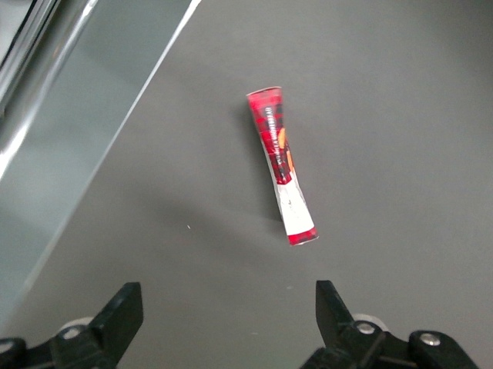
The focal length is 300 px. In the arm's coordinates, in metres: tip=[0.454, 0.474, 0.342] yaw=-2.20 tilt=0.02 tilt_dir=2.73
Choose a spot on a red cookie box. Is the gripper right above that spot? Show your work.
Red cookie box: at (282, 164)
Where the gripper would land: (239, 182)
Gap right in the image ≈ 0.057 m
Gap up in the image ≈ 0.040 m
Image right, in the arm's axes = (cos(yaw), sin(yaw)) = (cos(-2.20), sin(-2.20)) = (-0.589, -0.808)
Image up, in the arm's axes = (-sin(yaw), cos(yaw)) = (0.808, -0.589)
Move = gap right × image right + gap up × image up = 0.057 × (-0.589, -0.808) + 0.040 × (0.808, -0.589) = (-0.001, -0.070) m
Target = tip + move = (0.454, 0.474) + (-0.001, -0.070) = (0.453, 0.404) m
Distance to move = √((-0.001)² + (-0.070)²) = 0.070 m
Lined up (within 0.02 m)? 0.070 ≥ 0.02, so no
